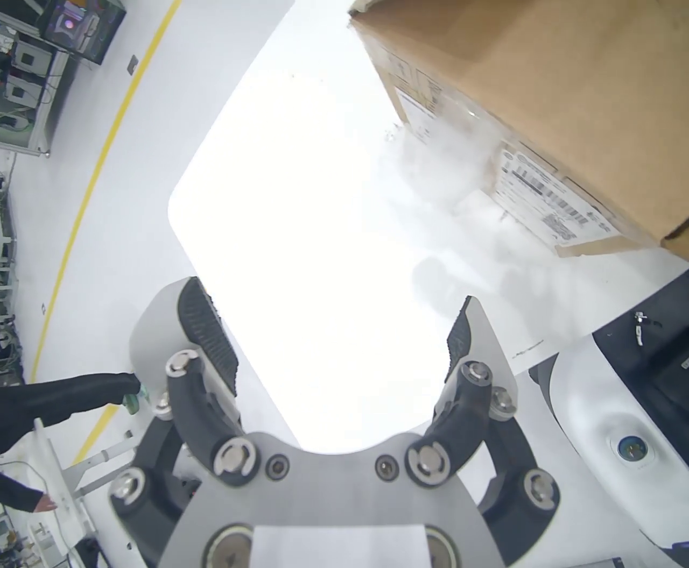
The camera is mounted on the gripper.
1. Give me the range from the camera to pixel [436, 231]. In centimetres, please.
30.6 centimetres
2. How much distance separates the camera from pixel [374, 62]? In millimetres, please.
202 millimetres
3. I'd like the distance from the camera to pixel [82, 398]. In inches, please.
53.1 inches
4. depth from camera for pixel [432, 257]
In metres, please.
0.310 metres
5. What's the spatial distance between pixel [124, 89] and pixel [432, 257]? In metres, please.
2.567 metres
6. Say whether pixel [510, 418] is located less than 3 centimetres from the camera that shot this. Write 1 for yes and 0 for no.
0
